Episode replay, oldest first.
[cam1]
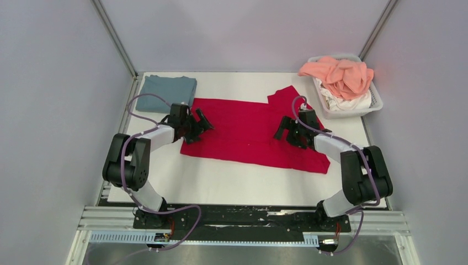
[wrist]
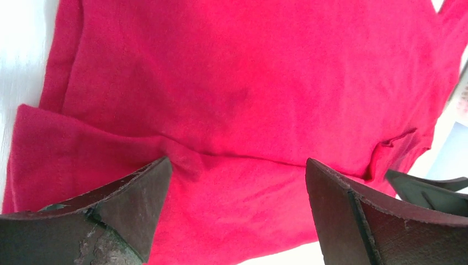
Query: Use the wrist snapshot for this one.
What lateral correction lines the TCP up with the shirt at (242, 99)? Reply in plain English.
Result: It's 4 millimeters right.
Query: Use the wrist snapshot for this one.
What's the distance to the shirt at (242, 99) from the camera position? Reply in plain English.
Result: Depth: 169 millimeters.
